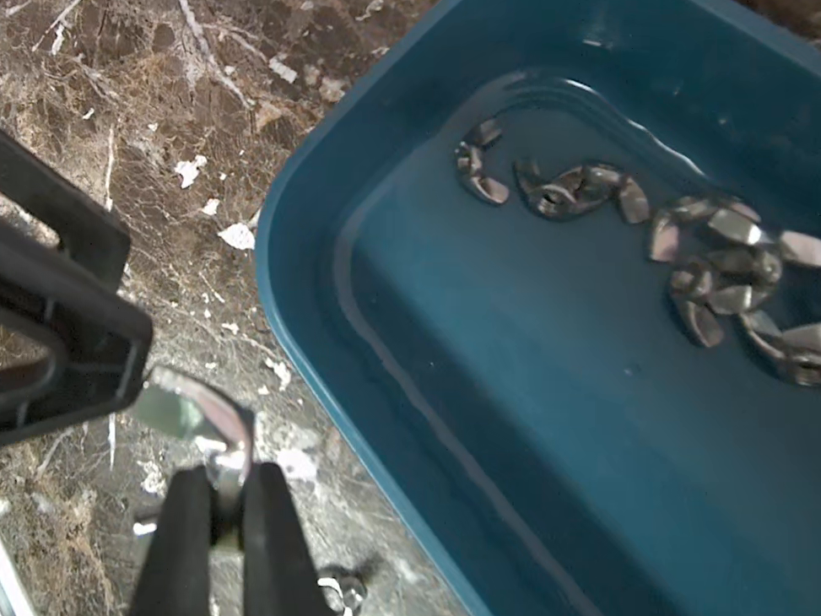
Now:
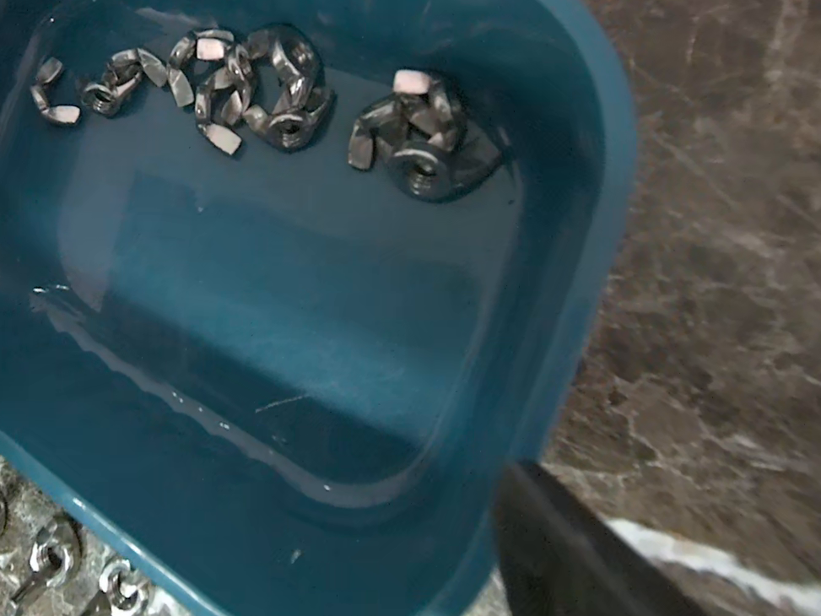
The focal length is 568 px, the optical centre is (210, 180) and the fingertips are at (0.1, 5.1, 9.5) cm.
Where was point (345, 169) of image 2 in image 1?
out of view
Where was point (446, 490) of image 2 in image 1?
out of view
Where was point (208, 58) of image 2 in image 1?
[728, 235]
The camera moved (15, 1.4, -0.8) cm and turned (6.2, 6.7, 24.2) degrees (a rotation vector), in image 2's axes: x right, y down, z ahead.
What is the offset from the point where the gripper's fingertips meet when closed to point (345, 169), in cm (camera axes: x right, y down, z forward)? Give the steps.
Match in image 1: out of view, so can't triangulate
Estimated depth: about 20.3 cm
Right of the camera = (x - centre x) * depth / focal length = (345 - 210) * 20.3 / 568 = 4.8 cm
Down from the camera = (y - centre y) * depth / focal length = (169 - 180) * 20.3 / 568 = -0.4 cm
Offset = (right, down, depth) - fingertips = (4.8, -0.4, 20.3) - (0.1, 5.1, 9.5) = (4.7, -5.5, 10.8) cm
Between the fingers? no
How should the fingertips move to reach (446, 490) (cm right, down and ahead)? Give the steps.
Match in image 1: out of view, so can't triangulate
Estimated depth: about 16.6 cm
Right of the camera: about 6.9 cm
Down from the camera: about 8.5 cm
Offset = (right, down, depth) - fingertips = (6.9, 8.5, 16.6) - (0.1, 5.1, 9.5) = (6.8, 3.4, 7.1) cm
Between the fingers? no
